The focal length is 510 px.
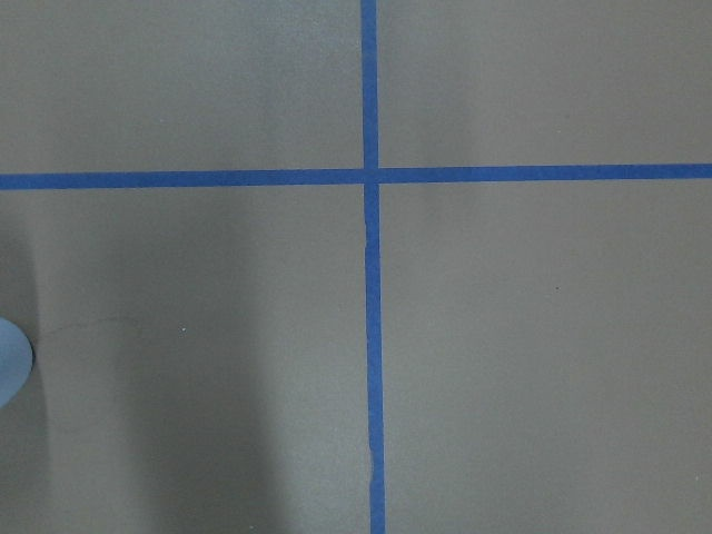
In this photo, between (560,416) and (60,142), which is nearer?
(60,142)

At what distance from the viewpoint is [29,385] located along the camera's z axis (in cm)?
33.3

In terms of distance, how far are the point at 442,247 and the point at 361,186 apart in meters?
0.068

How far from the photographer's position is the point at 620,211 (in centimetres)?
35.2

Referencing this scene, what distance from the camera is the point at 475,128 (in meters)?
0.344

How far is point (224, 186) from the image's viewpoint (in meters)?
0.335

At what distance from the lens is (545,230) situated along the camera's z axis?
34.9 centimetres

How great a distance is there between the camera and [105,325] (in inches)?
13.17

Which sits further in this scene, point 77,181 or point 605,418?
point 605,418

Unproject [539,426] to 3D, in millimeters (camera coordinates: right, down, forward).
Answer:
(126, 112, 355)

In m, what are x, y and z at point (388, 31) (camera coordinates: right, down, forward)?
(0.021, -0.154, 0.338)

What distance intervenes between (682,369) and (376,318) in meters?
0.219

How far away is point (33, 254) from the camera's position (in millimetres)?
330

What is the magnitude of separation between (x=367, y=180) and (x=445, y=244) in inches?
2.65

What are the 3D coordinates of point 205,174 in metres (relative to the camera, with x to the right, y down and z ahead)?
(-0.098, -0.060, 0.335)

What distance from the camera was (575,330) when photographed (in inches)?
13.92

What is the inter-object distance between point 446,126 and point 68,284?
0.880 ft

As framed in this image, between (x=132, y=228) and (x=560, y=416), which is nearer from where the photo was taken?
(x=132, y=228)

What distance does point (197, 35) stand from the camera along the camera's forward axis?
0.330 m

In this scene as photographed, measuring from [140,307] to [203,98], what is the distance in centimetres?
14.2

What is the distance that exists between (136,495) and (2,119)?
0.259 meters
